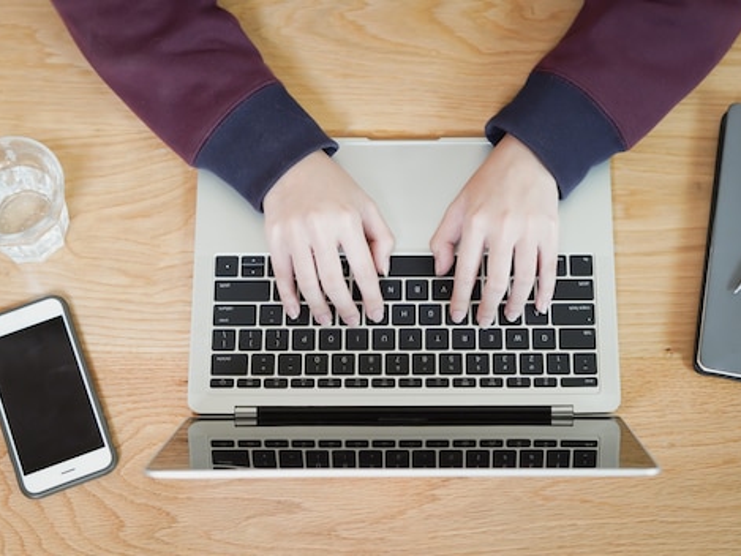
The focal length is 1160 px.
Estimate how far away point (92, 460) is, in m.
0.827
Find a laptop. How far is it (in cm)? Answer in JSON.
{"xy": [408, 353], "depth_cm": 83.6}
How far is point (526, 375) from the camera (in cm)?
82.9
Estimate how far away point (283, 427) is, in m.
0.820
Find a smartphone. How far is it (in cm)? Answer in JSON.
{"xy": [45, 397], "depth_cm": 83.6}
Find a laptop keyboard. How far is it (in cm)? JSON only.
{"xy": [400, 337], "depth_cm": 83.8}
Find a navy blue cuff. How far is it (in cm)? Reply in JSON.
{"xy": [261, 142], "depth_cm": 85.6}
